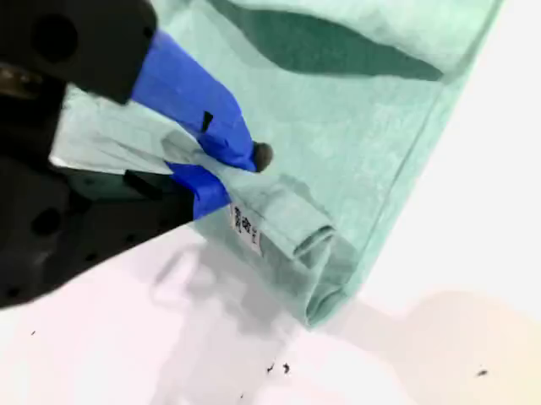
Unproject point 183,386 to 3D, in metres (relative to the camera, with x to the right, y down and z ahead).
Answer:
(-0.048, 0.096, 0.169)

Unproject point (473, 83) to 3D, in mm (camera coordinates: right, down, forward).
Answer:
(61, -41, 122)

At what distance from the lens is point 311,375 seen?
134mm

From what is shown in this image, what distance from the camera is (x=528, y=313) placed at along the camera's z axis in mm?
104

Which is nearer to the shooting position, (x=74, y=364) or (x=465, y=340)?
(x=465, y=340)

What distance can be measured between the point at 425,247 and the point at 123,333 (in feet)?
0.531

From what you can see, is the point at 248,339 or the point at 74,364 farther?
the point at 74,364

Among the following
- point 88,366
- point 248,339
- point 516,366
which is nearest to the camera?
point 516,366

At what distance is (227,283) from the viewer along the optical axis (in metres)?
0.158

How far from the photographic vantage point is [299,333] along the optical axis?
0.454ft

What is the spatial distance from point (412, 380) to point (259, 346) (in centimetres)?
5.9

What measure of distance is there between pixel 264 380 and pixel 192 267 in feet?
0.200

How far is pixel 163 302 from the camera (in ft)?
0.586

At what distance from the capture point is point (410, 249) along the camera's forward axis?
0.395 feet

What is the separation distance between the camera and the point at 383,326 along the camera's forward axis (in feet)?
0.400

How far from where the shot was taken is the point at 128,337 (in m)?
0.191

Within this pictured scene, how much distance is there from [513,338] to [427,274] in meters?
0.028
